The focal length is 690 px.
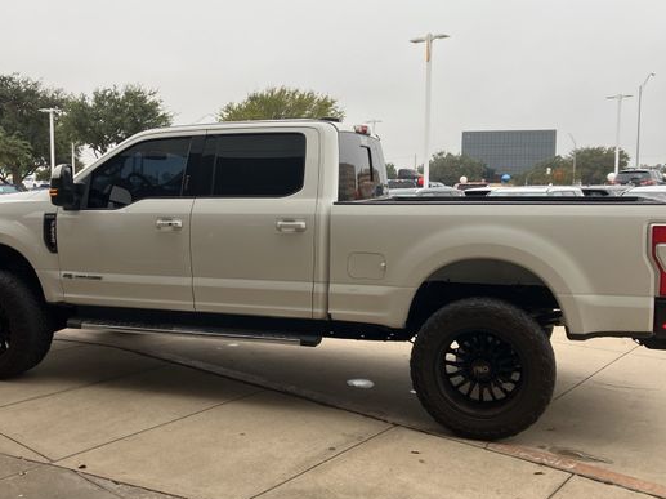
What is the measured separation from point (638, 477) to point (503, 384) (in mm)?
938

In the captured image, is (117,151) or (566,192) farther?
(566,192)

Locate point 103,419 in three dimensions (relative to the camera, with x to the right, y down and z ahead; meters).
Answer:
(-1.59, 1.18, 4.73)

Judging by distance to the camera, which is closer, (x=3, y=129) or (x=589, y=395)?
(x=589, y=395)

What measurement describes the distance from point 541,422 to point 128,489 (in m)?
2.84

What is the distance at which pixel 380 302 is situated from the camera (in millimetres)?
4588

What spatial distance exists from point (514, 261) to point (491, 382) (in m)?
0.79

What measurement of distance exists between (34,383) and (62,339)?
5.62 feet

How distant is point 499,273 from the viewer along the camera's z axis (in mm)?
4670

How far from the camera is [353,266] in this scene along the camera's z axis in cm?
462

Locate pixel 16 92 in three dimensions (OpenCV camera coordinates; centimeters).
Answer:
(-2197, -1090, 4701)

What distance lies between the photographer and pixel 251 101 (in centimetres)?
4105

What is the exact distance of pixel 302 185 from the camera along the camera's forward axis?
483cm

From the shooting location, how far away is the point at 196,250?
5.00 metres

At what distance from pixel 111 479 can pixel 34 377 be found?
94.0 inches

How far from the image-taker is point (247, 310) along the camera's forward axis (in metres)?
4.93

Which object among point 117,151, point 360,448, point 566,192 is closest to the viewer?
point 360,448

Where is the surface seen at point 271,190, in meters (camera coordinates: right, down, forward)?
(-0.44, -0.42, 4.91)

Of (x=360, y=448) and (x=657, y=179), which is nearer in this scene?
(x=360, y=448)

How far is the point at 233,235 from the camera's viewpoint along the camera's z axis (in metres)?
4.88

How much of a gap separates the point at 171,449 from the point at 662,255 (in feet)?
10.2

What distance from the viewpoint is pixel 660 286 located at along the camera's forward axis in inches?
162

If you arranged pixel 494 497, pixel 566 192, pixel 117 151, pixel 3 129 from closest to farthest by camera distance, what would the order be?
pixel 494 497
pixel 117 151
pixel 566 192
pixel 3 129
